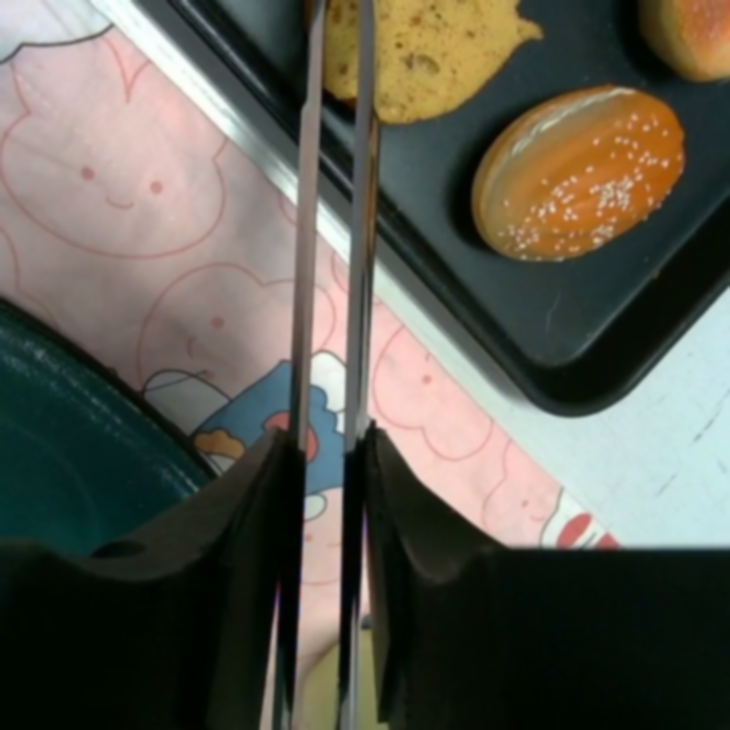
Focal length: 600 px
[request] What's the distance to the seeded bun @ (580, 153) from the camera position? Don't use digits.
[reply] nineteen centimetres
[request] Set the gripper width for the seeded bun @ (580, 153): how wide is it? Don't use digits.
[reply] five centimetres
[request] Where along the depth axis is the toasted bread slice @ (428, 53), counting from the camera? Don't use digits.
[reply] eighteen centimetres
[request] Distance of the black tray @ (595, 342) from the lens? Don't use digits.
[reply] twenty-seven centimetres
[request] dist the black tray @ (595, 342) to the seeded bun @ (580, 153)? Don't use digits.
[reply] ten centimetres
